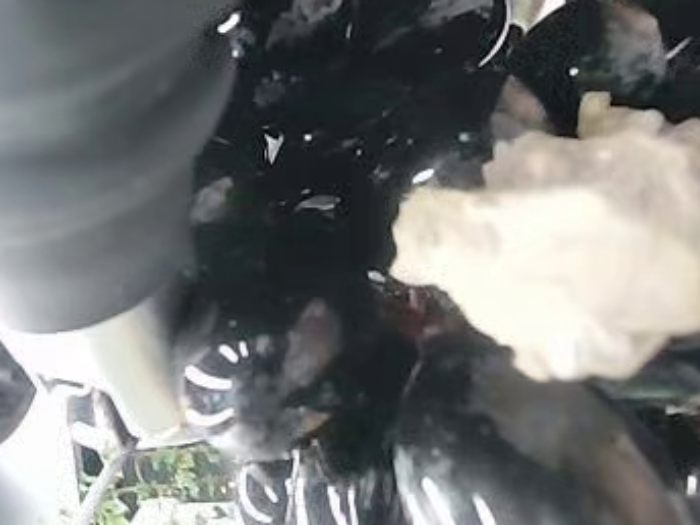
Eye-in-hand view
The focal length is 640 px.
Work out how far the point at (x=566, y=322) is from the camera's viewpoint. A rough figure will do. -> 0.07 metres.
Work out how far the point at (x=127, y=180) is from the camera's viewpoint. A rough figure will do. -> 0.06 metres.
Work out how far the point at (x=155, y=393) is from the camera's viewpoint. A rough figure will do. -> 0.08 metres.
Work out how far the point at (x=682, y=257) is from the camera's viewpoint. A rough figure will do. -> 0.07 metres.
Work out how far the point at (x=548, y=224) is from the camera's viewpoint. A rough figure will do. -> 0.07 metres.
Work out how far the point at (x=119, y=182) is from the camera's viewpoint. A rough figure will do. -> 0.06 metres.
